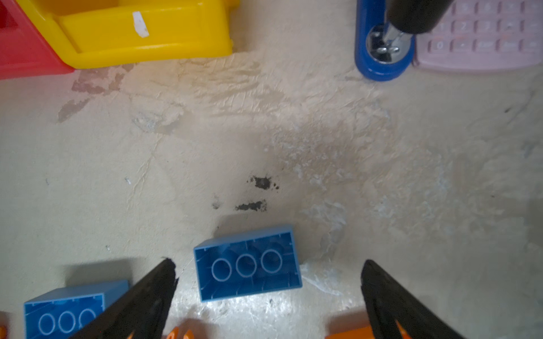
In the wrist camera frame, the gripper points at the yellow bin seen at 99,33 by going up.
In camera coordinates, the blue lego seen at 247,263 has a depth of 12.9 cm.
In the pointing direction, the distance still to close between the jaws and the yellow bin is 8.4 cm.
To center on the blue lego seen at 247,263, the arm must translate left.
Centering the tool tip on the yellow bin calls for a sideways translation of 10.6 cm left.
